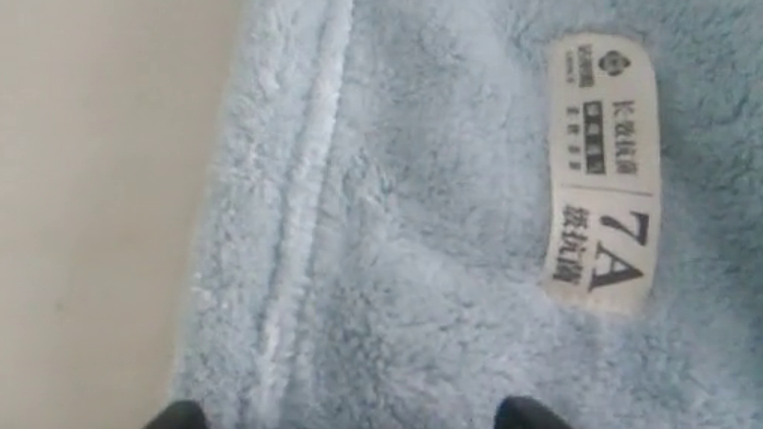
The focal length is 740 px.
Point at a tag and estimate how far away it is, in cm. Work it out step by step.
Location: (600, 176)
Opposite edges: (550, 170), (660, 174)
Size in pixels = √((660 − 550)² + (174 − 170)²) = 110 px
True size ≈ 2.1 cm
Distance from the camera = focal length × true size ÷ size in pixels = 740 × 2.1 ÷ 110 = 14.1 cm
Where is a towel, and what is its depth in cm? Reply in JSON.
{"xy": [441, 341], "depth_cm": 13.0}
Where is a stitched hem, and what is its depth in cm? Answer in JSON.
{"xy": [308, 191], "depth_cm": 13.8}
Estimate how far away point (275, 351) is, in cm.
12.9
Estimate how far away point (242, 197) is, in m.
0.137
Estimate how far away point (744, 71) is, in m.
0.145
